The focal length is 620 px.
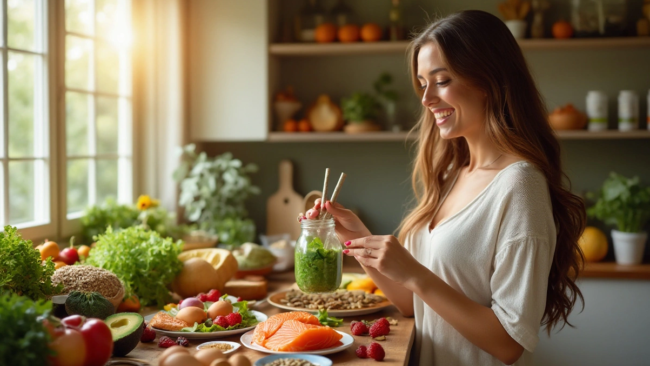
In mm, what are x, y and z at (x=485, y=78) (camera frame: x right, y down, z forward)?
(447, -291, 1741)

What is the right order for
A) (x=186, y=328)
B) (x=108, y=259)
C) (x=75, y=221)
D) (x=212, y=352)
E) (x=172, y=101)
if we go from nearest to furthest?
1. (x=212, y=352)
2. (x=186, y=328)
3. (x=108, y=259)
4. (x=75, y=221)
5. (x=172, y=101)

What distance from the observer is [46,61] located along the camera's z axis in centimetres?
250

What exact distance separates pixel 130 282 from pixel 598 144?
258 centimetres

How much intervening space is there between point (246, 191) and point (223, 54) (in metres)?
0.79

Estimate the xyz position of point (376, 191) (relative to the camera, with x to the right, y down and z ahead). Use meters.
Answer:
(0.30, 0.05, 3.64)

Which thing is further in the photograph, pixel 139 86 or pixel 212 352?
pixel 139 86

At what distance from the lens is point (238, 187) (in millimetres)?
3341

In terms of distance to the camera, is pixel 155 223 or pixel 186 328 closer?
pixel 186 328

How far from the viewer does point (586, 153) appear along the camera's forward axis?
11.2ft

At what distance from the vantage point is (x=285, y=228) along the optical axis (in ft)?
12.0

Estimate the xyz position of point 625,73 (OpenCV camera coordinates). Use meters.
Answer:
(1.60, -0.58, 3.33)

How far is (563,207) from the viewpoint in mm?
1756

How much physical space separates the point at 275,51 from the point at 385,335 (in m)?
1.93

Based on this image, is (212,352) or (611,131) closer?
(212,352)

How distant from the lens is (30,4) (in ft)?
8.03

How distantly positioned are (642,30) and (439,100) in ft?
6.09

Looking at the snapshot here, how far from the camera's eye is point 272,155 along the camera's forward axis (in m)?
3.74

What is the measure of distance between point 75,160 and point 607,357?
103 inches

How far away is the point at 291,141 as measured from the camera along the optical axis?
3708 millimetres

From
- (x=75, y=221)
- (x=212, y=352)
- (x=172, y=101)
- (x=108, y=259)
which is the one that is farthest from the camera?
(x=172, y=101)

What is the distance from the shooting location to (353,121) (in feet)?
11.0

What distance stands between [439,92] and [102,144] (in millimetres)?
1851
